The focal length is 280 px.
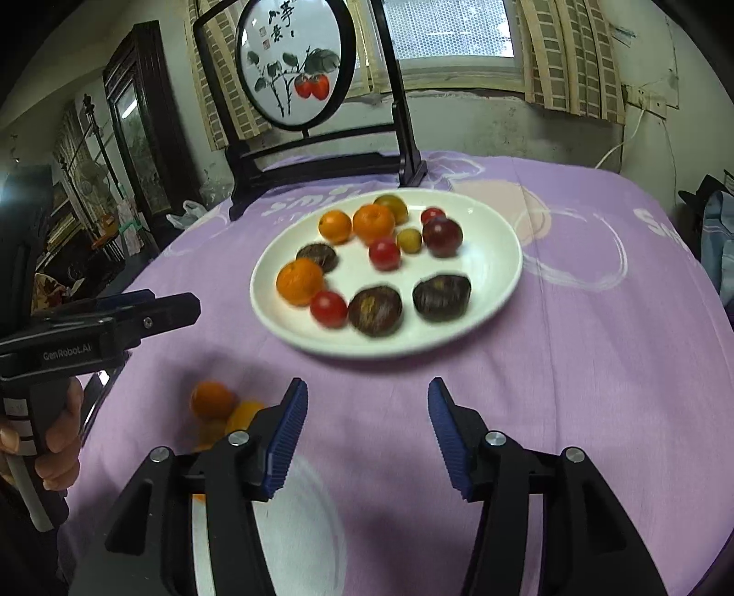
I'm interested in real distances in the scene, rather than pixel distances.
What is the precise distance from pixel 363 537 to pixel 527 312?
0.198 meters

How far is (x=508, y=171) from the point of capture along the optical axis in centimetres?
36.6

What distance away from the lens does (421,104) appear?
2.542 ft

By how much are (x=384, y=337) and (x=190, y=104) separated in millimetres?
1659

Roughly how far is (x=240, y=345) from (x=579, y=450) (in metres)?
0.258

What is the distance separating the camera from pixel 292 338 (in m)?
0.187

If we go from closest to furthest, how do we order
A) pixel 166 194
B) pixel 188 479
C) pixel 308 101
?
pixel 188 479 → pixel 308 101 → pixel 166 194

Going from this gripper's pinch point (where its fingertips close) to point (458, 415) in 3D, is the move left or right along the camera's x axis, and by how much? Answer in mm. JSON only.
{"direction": "right", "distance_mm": 30}

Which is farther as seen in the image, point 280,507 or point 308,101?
point 308,101

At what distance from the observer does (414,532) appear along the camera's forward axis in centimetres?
11.8

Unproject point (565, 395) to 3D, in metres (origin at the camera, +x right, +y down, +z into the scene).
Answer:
(0.131, 0.055, 0.148)

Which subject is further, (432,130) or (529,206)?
(432,130)

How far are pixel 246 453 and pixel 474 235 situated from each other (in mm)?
277

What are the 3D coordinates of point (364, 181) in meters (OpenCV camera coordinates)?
(-0.008, -0.223, 0.444)

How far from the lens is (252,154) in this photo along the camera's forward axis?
450 millimetres

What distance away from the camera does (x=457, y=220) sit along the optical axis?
0.295m

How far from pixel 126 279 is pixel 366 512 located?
2118 millimetres

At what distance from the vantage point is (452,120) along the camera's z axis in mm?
784

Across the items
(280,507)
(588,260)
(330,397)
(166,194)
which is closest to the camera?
(280,507)

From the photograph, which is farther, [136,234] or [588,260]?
[136,234]

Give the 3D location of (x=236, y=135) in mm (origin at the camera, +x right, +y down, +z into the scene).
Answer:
(-263, -354, 434)

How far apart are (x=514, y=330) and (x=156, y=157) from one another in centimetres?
169.9

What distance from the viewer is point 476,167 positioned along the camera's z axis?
400mm

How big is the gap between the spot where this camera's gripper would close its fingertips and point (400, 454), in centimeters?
5.7

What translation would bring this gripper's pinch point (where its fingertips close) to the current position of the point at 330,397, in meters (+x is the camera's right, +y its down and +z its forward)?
(-0.027, 0.022, 0.061)

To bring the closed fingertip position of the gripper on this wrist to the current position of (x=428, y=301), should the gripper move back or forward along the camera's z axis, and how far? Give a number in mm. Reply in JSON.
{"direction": "forward", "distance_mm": 71}

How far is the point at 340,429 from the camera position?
0.564 ft
